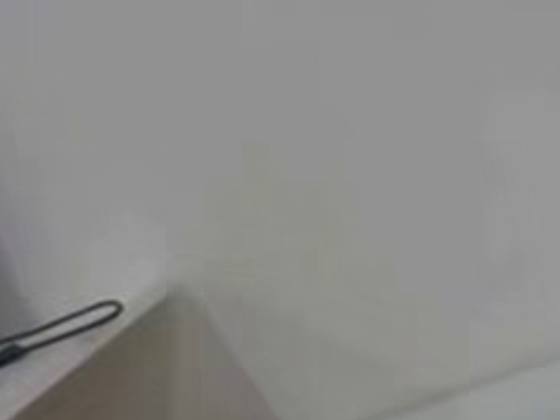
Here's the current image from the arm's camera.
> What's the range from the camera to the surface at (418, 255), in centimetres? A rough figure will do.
About 69 centimetres
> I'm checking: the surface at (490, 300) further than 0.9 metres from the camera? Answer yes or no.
No
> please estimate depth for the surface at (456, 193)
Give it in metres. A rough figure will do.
About 0.67 metres
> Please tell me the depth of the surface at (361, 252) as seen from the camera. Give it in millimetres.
About 704 millimetres
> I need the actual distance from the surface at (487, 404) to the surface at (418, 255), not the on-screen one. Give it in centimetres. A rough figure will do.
About 14 centimetres
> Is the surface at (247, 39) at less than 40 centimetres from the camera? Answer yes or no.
No
